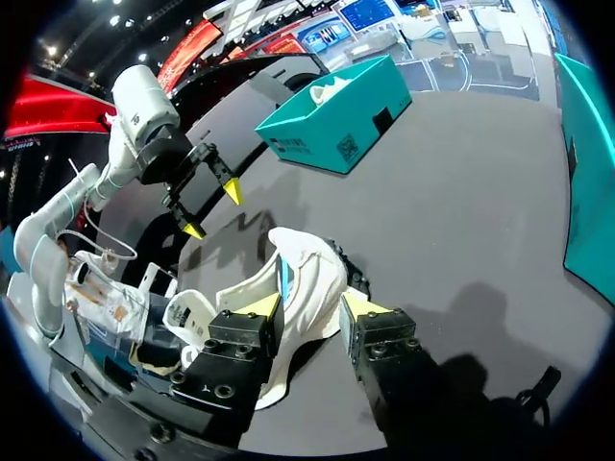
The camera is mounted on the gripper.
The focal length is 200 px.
depth of the spot at (285, 385)
(in cm)
19.8 cm.
Identify whichever of the spot at (194, 162) and the spot at (457, 277) lies farther from the camera.
The spot at (194, 162).
Determine the distance from the spot at (285, 385) to the spot at (457, 277). (in cm)
24.2 cm.
